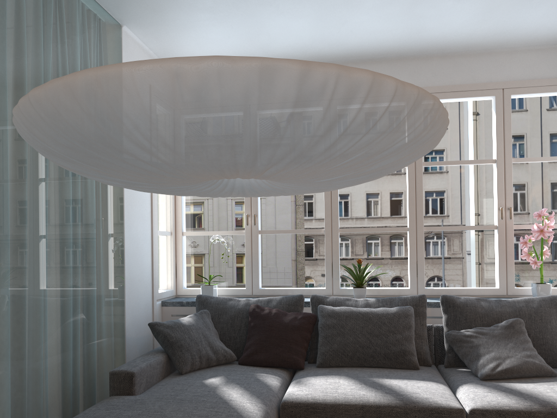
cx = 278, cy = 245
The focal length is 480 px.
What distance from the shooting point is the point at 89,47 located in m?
2.93

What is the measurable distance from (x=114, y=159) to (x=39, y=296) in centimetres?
138

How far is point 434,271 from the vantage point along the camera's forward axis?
179 feet

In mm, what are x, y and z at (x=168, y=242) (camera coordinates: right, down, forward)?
(-4803, -119, 20973)

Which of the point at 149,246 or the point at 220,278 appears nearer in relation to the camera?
the point at 149,246

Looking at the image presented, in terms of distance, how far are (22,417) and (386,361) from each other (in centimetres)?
207

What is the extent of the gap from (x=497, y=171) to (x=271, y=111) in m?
3.24

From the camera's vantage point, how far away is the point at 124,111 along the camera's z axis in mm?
1146

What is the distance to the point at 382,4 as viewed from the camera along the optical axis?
3107mm

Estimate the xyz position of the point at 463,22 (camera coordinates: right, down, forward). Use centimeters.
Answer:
(130, -156, 337)

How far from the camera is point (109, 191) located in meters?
3.13

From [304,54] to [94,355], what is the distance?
2.76 m

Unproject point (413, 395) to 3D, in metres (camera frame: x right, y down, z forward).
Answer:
(0.72, 0.80, 2.57)

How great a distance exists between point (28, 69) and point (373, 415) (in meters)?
2.46

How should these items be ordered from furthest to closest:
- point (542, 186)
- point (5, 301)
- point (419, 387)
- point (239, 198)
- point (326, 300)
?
point (239, 198), point (542, 186), point (326, 300), point (419, 387), point (5, 301)

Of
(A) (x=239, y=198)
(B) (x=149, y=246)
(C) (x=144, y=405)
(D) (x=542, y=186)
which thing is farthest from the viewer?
(A) (x=239, y=198)

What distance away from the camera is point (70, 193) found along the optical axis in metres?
2.71

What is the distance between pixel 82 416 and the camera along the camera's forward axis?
90.4 inches

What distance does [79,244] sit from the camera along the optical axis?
279 cm

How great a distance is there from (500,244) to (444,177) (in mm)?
54061

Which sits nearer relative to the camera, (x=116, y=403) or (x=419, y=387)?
(x=116, y=403)

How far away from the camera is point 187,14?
3206mm
